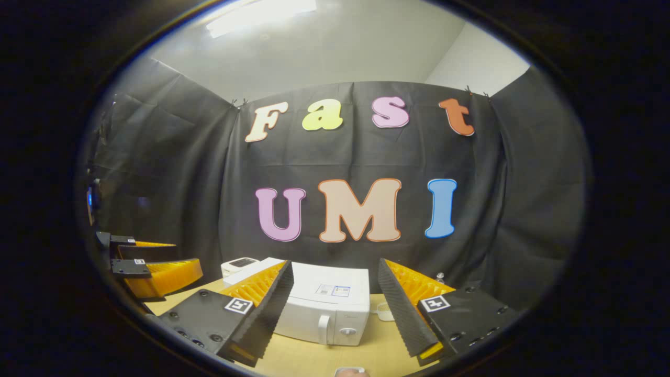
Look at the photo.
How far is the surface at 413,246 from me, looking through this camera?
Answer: 68.3 cm
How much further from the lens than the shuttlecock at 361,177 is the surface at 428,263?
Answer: This image doesn't seem to have a shuttlecock in it.
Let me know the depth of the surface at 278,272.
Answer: 12.1 cm
